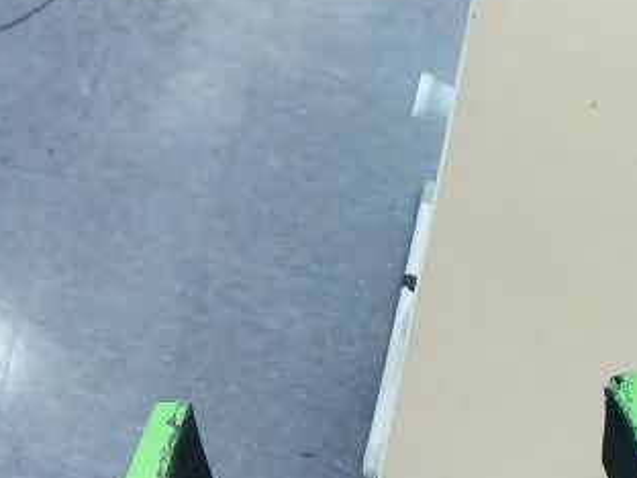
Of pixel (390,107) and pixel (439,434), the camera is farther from pixel (390,107).
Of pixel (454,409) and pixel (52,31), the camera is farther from pixel (52,31).
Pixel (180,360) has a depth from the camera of 1.3 m.
